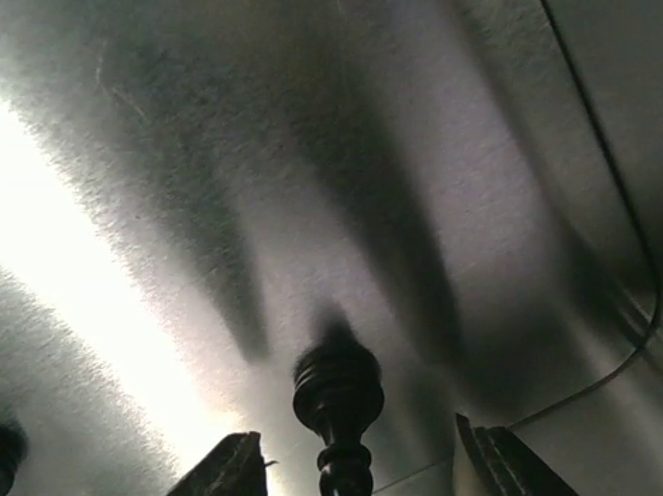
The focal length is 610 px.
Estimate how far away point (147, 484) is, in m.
0.120
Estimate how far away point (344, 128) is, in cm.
8.7
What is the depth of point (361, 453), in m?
0.096
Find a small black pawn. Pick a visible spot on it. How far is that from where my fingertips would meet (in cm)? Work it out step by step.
Where the fingertips would meet: pixel (373, 464), depth ≈ 9.5 cm
Small black pawn: pixel (339, 392), depth ≈ 10.3 cm
Ahead = object depth - fingertip depth = 10.3 - 9.5 = 0.8 cm
Right of the fingertips ≈ -0.6 cm
Down from the fingertips ≈ -1.0 cm
Straight-line distance = √(ahead² + right² + down²) = √(0.8² + (-0.6)² + (-1.0)²) = 1.4 cm
